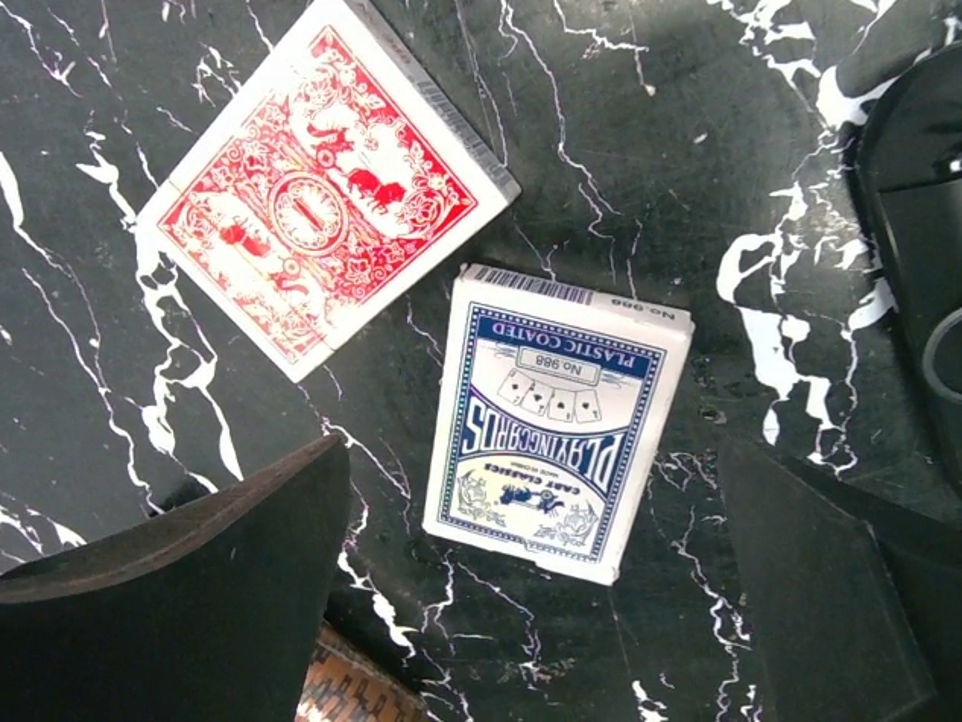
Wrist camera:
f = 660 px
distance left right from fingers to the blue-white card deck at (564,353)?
Right by 0.008 m.
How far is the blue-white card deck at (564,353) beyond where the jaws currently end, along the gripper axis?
~0.037 m.
